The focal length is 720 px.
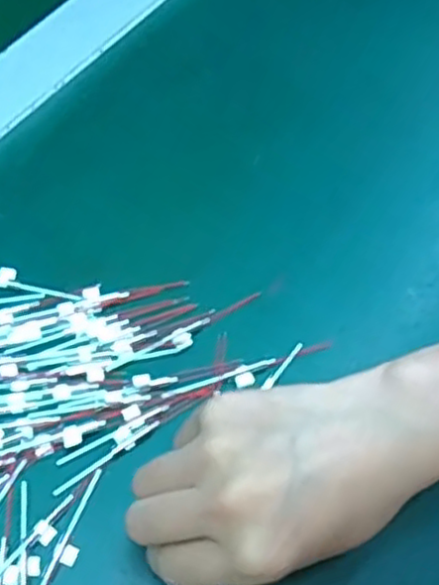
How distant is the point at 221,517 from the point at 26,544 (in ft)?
0.37

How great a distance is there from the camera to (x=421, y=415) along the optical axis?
0.902 feet

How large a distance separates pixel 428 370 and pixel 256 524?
92 mm

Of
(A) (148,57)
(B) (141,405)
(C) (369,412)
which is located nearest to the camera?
(C) (369,412)

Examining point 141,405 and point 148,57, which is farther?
point 148,57

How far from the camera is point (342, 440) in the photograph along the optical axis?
0.874 feet

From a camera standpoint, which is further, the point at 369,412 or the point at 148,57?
the point at 148,57

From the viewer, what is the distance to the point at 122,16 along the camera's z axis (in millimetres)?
488

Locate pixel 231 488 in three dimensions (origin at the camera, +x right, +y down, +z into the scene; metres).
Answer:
(0.004, 0.069, 0.247)

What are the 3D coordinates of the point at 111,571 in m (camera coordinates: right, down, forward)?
(-0.048, 0.124, 0.307)

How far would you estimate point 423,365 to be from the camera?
0.28 meters

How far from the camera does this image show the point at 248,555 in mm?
244

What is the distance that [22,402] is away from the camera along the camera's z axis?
344 millimetres

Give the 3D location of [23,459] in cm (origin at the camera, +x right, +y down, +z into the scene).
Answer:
(-9.3, 7.9, 32.9)

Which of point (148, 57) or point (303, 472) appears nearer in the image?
point (303, 472)

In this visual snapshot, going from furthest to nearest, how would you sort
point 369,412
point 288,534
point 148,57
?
point 148,57 → point 369,412 → point 288,534

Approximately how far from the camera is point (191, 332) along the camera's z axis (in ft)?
1.21

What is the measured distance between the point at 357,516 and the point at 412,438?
0.118 feet

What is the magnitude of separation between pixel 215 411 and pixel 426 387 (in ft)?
0.27

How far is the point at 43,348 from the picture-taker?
0.36m

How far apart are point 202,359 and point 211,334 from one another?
1.5 cm

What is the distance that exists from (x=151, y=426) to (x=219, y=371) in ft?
0.15

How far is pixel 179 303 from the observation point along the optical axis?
378 mm
